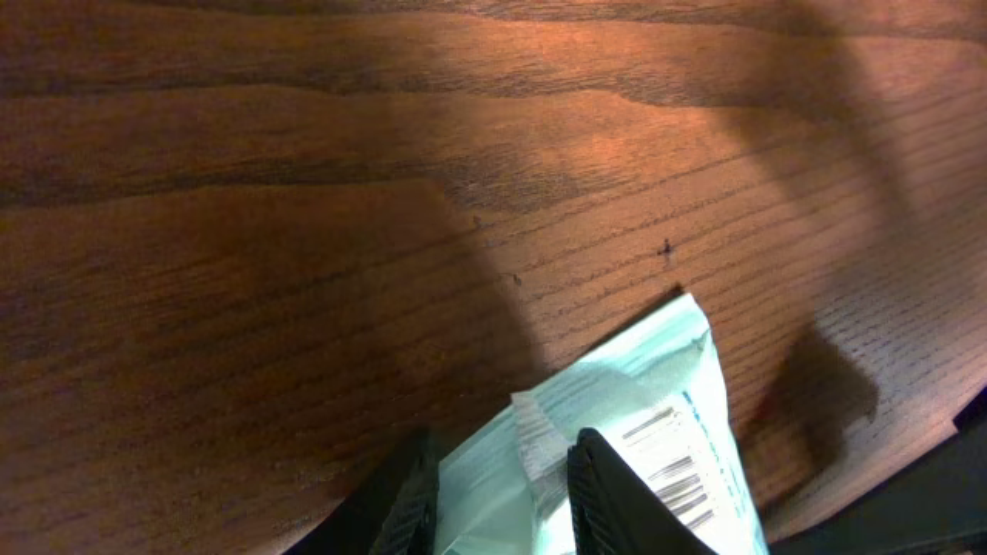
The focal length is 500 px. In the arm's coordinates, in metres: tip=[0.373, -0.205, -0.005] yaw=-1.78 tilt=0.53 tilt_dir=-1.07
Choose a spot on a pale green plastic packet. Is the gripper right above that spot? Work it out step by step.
Pale green plastic packet: at (642, 390)
Spot straight below the gripper: (491, 454)
Offset right in the picture ≈ 0.033 m
Offset up in the picture ≈ 0.009 m
Picture right, in the arm's axes = (cos(yaw), sin(yaw)) = (cos(-1.78), sin(-1.78)) = (-0.208, -0.978)
Picture up, in the arm's axes = (-sin(yaw), cos(yaw)) = (0.978, -0.208)
Move = offset right · picture right + offset up · picture up = 0.033 · (-0.208, -0.978) + 0.009 · (0.978, -0.208) = (0.002, -0.034) m
Goal = tip + move = (0.373, -0.205) + (0.002, -0.034) = (0.375, -0.239) m
Distance to move = √(0.002² + (-0.034)²) = 0.034 m
Lined up (within 0.02 m)? 0.034 ≥ 0.02, so no
